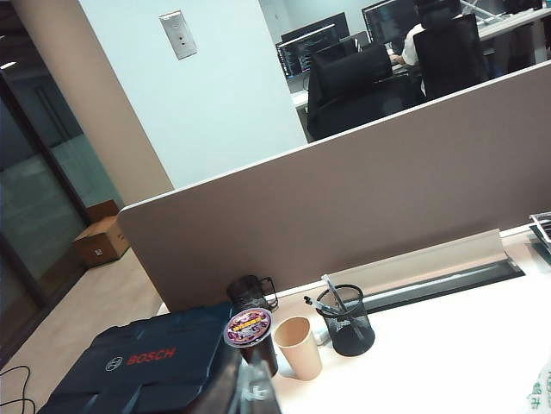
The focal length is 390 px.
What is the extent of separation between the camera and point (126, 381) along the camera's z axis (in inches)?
28.62

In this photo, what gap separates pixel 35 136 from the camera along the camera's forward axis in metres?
3.57

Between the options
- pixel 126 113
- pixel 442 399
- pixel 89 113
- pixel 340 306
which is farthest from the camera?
pixel 89 113

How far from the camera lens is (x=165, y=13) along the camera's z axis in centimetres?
199.8

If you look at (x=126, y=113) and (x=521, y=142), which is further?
(x=126, y=113)

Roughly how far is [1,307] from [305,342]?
3.14 metres

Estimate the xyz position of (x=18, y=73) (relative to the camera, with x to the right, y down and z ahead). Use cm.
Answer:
(-239.5, -121.6, 354.4)

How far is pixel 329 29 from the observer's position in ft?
12.84

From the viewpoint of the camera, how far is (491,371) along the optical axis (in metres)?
0.59

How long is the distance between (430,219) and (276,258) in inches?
13.73

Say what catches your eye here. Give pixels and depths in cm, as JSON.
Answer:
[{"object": "paper cup", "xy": [299, 348], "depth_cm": 66.8}]

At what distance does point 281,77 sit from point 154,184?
3.209 feet

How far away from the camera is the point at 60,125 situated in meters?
3.88

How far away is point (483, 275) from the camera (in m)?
0.79

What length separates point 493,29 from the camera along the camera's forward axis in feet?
10.84

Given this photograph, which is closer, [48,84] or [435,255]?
[435,255]

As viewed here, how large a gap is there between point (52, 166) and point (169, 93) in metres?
2.24

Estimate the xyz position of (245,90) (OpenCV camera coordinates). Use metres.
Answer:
(-0.215, -0.675, 2.259)
